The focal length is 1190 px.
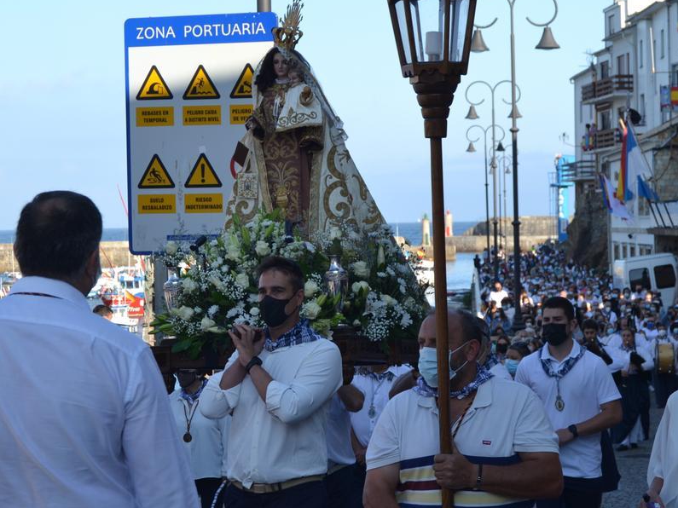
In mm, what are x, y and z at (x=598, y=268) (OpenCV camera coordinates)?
(14515, 838, 67112)

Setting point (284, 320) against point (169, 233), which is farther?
point (169, 233)

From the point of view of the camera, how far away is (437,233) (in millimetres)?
4738

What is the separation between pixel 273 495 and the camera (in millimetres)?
5696

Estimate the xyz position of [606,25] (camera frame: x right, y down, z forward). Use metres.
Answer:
(15.69, -13.42, 70.39)

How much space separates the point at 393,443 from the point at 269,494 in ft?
4.03

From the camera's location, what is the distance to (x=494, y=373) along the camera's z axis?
492 cm

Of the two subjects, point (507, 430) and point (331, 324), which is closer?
point (507, 430)

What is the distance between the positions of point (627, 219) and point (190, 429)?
34975 mm

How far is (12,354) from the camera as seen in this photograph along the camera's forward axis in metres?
3.19

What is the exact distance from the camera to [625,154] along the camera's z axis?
1607 inches

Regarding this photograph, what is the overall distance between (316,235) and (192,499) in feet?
13.6

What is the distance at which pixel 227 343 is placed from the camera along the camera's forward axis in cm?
673

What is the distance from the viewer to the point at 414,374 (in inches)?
285

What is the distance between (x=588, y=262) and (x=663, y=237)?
19503 millimetres

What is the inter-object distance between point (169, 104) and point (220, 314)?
2.79m

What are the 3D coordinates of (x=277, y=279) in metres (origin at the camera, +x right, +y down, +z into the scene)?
(-0.30, 0.12, 5.87)

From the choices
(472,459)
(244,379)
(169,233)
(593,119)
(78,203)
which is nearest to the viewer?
(78,203)

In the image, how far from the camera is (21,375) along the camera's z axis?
3.17 m

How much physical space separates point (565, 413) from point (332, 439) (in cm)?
182

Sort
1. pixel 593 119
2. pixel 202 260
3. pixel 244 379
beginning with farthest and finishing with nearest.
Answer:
pixel 593 119, pixel 202 260, pixel 244 379

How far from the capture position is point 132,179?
29.7 ft

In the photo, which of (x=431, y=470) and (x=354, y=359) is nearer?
(x=431, y=470)
